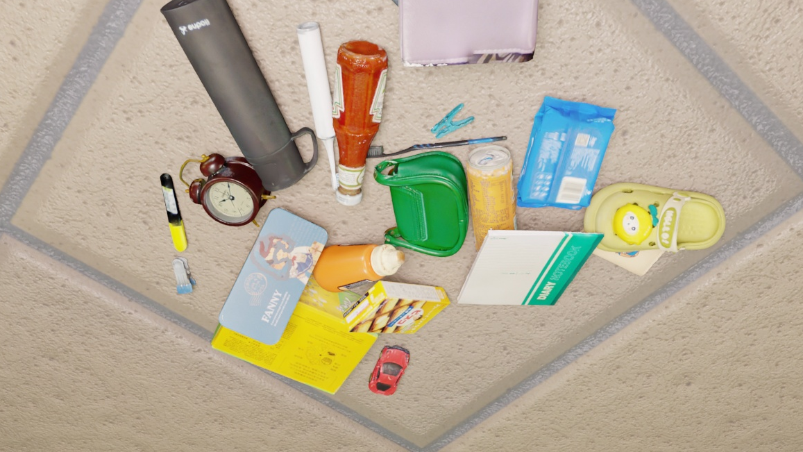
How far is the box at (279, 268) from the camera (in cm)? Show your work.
Opposite edges: (301, 217), (244, 336)
Real size ~ 17.5 cm
Size in the image = sqrt((301 - 244)**2 + (336 - 217)**2) = 132 px
Focal length ~ 640 px
Depth = focal length * real size / size in the image = 640 * 17.5 / 132 = 84.8 cm
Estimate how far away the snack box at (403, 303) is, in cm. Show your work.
Opposite edges: (351, 306), (444, 308)
Real size ~ 13.3 cm
Size in the image = sqrt((444 - 351)**2 + (308 - 306)**2) = 93 px
Depth = focal length * real size / size in the image = 640 * 13.3 / 93 = 91.5 cm
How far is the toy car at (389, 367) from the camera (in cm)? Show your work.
Opposite edges: (400, 346), (378, 393)
Real size ~ 8.6 cm
Size in the image = sqrt((400 - 378)**2 + (393 - 346)**2) = 52 px
Depth = focal length * real size / size in the image = 640 * 8.6 / 52 = 105.8 cm
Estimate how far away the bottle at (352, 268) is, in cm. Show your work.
Opposite edges: (313, 268), (401, 265)
Real size ~ 11.9 cm
Size in the image = sqrt((401 - 313)**2 + (268 - 265)**2) = 88 px
Depth = focal length * real size / size in the image = 640 * 11.9 / 88 = 86.5 cm
